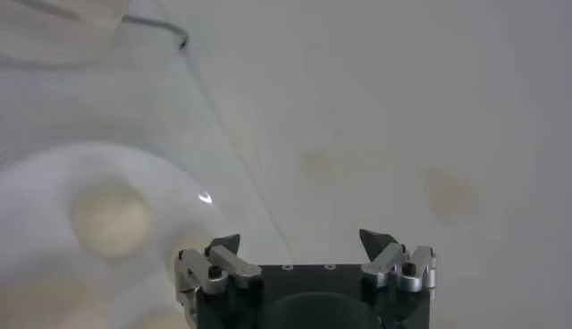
The baozi located at (x=112, y=219) is how far from the spot at (x=165, y=166)? (Unit: millimetres) Just the number.

146

The spot at (x=403, y=298) is how far from the spot at (x=549, y=121)? (Unit: millimetres) Just the number.

488

The spot at (x=259, y=181) is how far from the spot at (x=540, y=81)? (Unit: millimetres) Just the number.

507

The spot at (x=72, y=302) is how far from the spot at (x=163, y=279)? (Unit: millimetres) Just the number.

97

Which one is deeper in the image, the spot at (x=163, y=279) or the spot at (x=403, y=298)?

spot at (x=163, y=279)

